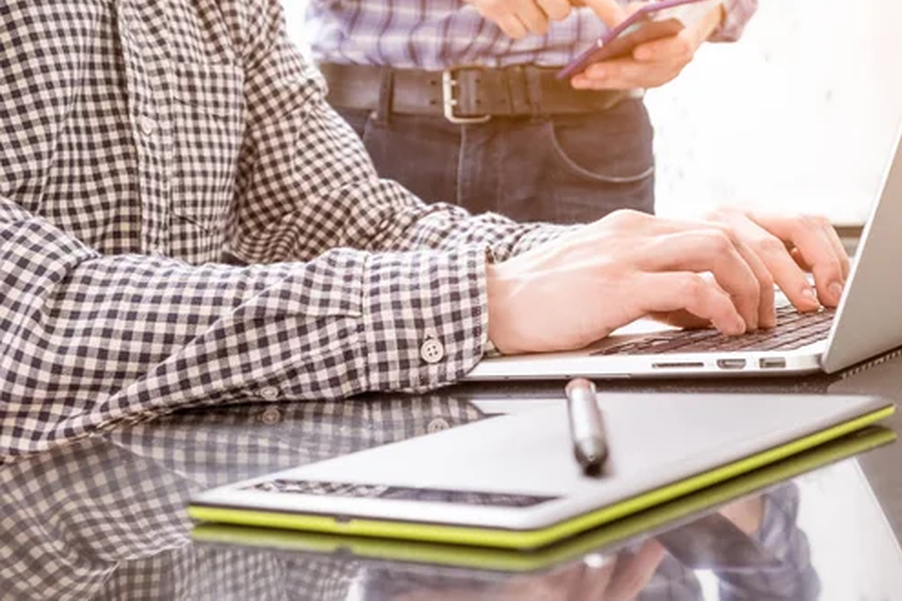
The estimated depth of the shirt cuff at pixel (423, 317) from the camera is 1.2 m.
